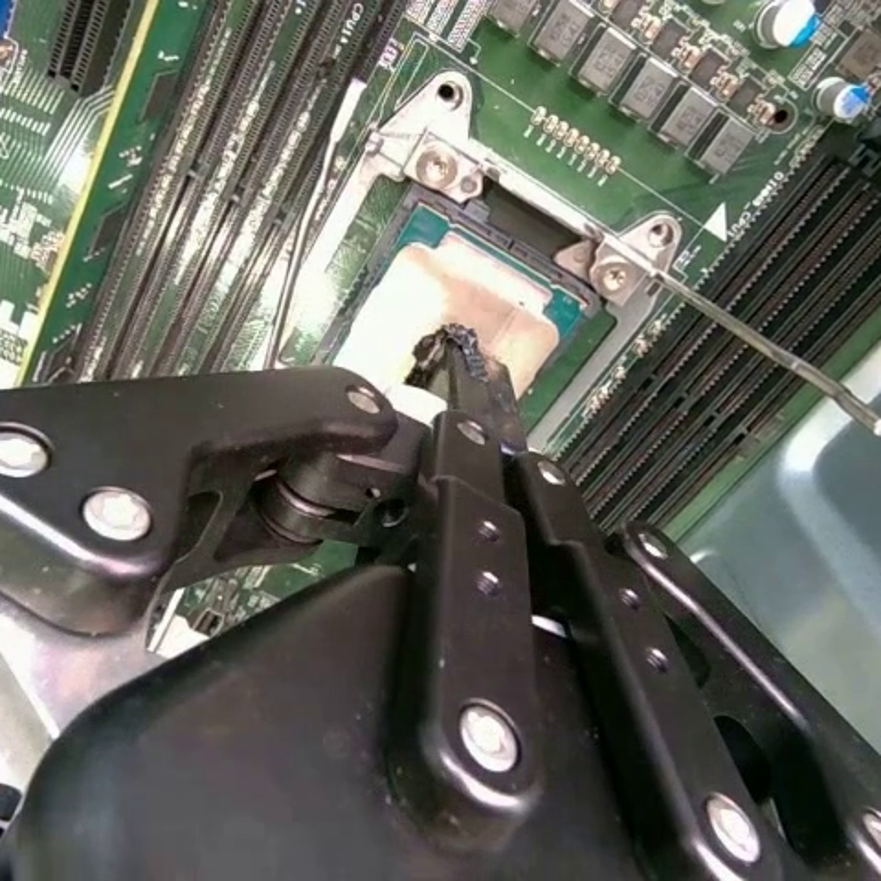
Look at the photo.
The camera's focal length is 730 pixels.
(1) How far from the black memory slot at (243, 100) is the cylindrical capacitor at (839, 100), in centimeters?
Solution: 11.9
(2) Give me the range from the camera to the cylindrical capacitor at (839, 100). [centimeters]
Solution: 14.1
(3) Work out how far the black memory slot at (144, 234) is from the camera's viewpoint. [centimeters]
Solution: 16.3
